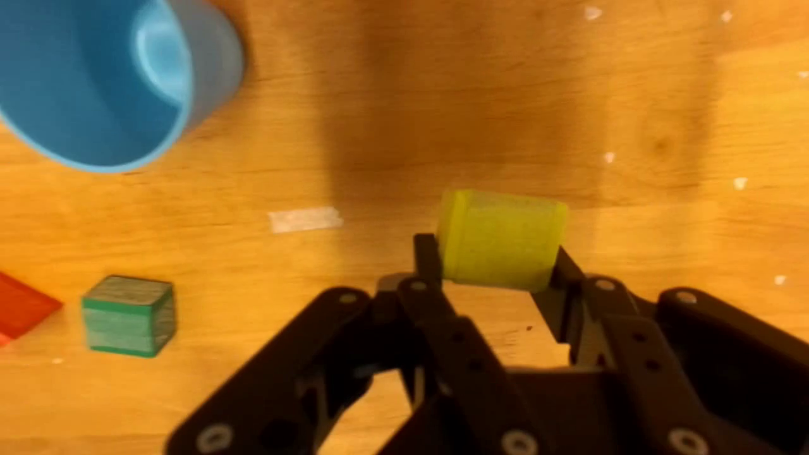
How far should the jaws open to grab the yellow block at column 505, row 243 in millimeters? 38
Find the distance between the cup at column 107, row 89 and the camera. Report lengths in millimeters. 229
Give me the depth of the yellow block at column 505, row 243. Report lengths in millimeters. 143
